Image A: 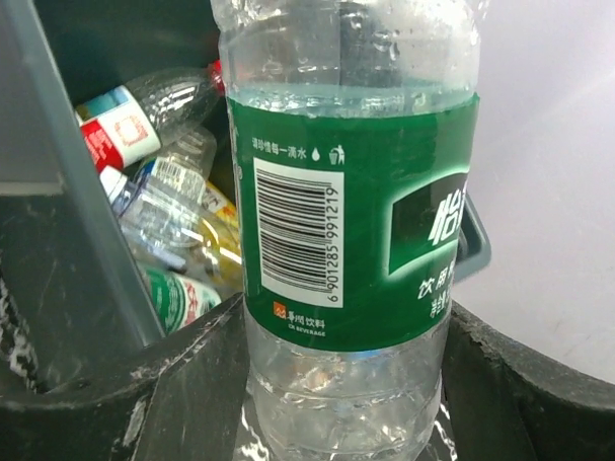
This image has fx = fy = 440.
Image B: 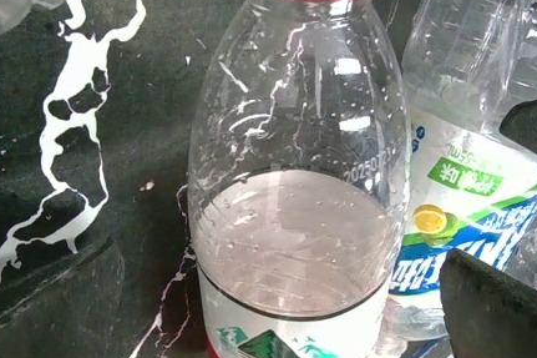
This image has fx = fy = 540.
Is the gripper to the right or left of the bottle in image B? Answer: left
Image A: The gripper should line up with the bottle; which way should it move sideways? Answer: left
